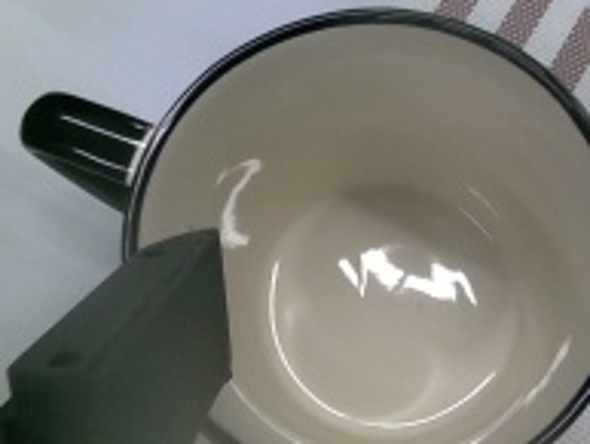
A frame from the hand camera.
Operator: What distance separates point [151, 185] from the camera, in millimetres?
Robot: 125
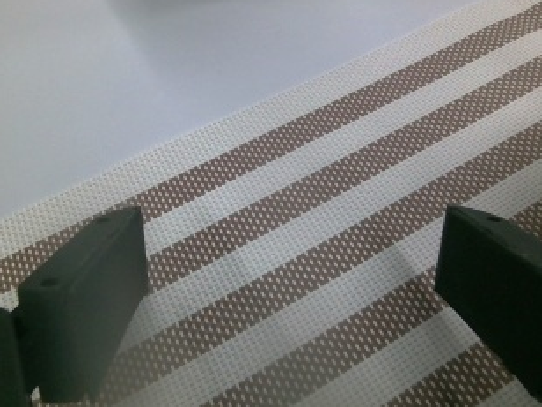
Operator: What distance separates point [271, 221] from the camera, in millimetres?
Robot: 125
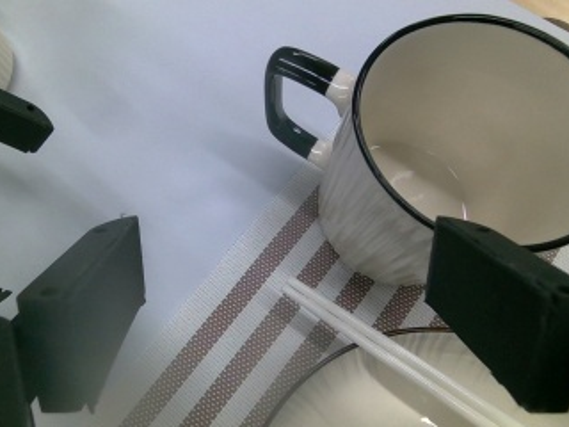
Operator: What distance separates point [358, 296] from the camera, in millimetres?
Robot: 209
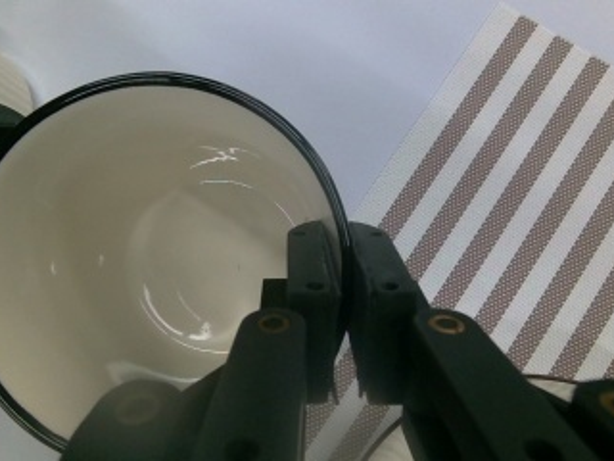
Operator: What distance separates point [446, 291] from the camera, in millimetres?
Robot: 222
